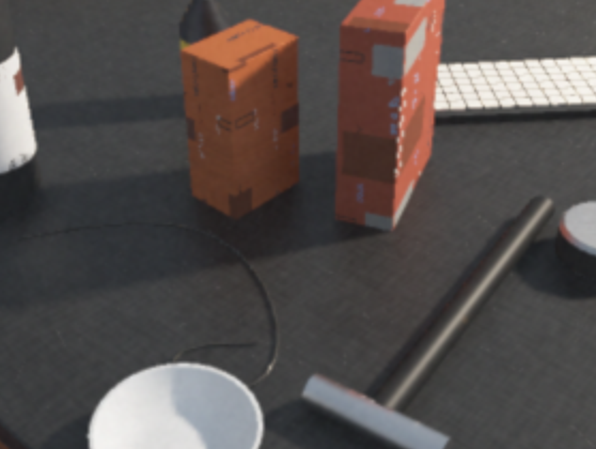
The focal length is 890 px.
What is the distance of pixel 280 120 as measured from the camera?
88.4cm

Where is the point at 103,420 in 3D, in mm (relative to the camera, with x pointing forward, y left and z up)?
(653, 143, -144)

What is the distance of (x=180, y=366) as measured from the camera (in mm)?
690

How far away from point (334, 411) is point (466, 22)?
775mm

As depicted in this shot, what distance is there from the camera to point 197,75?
0.832 m

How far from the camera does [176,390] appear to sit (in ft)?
2.262

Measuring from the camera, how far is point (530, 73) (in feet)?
3.672

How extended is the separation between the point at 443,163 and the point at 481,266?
0.682 ft

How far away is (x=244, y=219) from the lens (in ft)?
2.940

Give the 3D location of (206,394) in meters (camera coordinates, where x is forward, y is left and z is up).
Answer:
(0.687, 0.071, -0.130)

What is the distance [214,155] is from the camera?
0.870 meters

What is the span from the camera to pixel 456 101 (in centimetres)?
105.7

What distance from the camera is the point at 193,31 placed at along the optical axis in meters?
1.007

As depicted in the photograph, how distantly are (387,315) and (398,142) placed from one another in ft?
0.519

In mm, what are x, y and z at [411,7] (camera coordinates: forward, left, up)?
(802, -101, 194)
